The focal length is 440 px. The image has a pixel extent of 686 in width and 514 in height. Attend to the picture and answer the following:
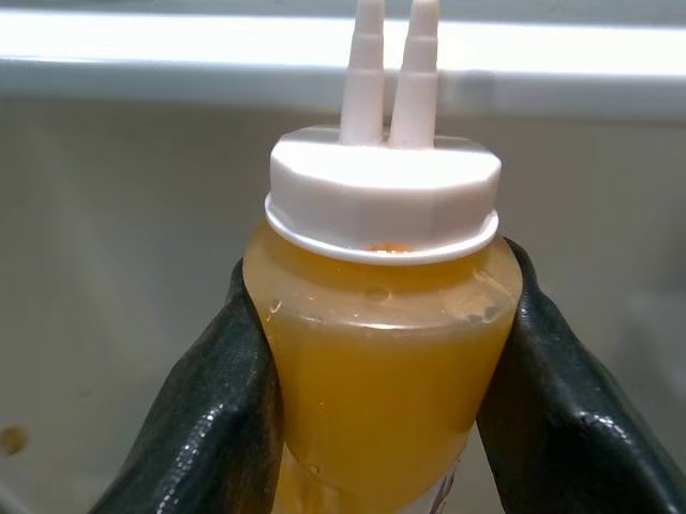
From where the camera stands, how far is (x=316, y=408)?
65mm

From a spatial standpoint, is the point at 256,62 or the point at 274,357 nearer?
the point at 274,357

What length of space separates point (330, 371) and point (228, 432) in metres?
0.02

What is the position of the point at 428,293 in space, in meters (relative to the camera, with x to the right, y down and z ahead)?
(0.012, 0.006, 0.061)

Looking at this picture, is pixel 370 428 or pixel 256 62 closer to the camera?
pixel 370 428

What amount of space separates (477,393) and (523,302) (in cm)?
1.6

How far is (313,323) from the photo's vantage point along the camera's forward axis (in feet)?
0.19

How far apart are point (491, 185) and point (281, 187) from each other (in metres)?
0.03

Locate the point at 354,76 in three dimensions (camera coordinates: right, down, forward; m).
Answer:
(0.001, -0.026, 0.063)

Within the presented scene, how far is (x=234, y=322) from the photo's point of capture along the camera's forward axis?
6.3cm

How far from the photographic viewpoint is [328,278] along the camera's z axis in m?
0.06

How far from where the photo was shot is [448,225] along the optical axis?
6.0 cm

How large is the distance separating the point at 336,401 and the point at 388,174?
0.03 meters

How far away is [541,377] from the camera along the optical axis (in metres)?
0.06

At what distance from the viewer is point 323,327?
2.31 inches

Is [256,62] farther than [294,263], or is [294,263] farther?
[256,62]

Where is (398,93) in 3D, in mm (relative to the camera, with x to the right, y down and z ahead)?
(8, -24, 65)

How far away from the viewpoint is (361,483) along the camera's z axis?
0.242 ft

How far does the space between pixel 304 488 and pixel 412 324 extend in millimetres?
42

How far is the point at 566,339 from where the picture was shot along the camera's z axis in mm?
61

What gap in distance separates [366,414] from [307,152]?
0.131ft
